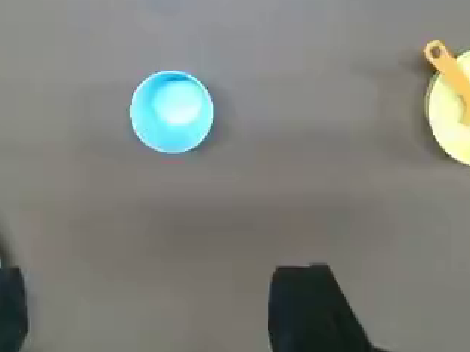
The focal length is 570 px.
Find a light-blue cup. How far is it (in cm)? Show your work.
Pixel: (173, 107)
Opposite edges: (130, 112), (213, 112)
Apparent size = 213 - 130 = 83 px
True size ≈ 8.0 cm
Distance from the camera = focal length × true size / apparent size = 570 × 8.0 / 83 = 54.9 cm
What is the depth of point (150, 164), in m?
0.619
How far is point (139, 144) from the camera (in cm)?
61.7
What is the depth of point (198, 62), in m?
0.602
